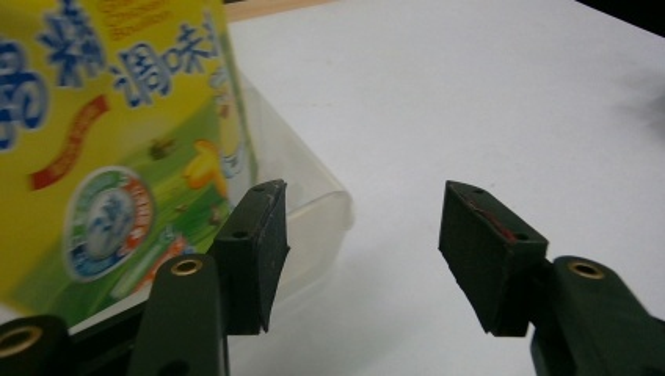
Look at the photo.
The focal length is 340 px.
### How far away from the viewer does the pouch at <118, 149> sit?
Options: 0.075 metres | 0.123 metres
0.123 metres

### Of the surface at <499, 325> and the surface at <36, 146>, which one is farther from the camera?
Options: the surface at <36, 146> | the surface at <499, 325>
the surface at <36, 146>

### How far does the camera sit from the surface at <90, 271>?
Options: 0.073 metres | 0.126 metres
0.126 metres

